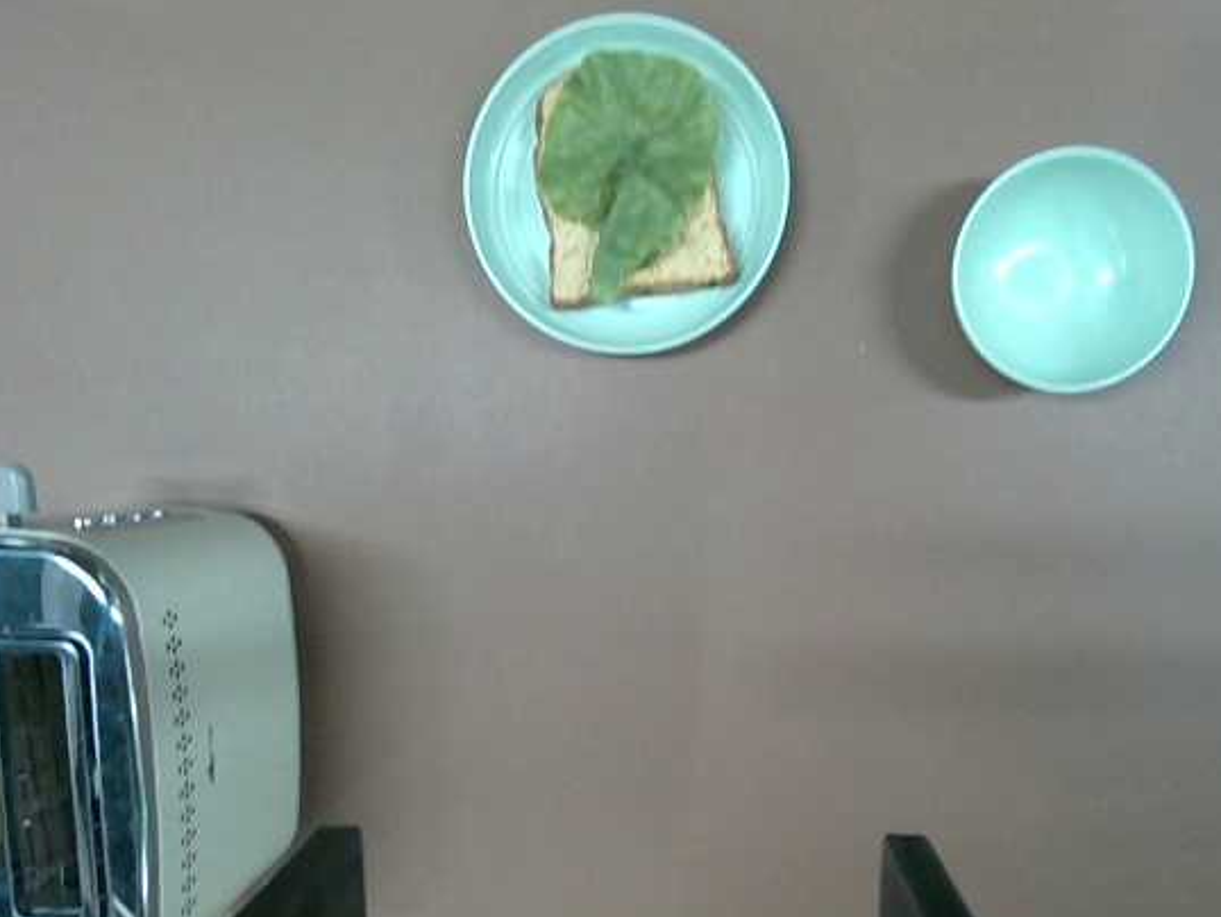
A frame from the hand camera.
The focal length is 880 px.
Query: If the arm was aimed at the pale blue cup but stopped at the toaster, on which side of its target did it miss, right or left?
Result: left
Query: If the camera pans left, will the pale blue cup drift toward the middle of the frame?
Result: no
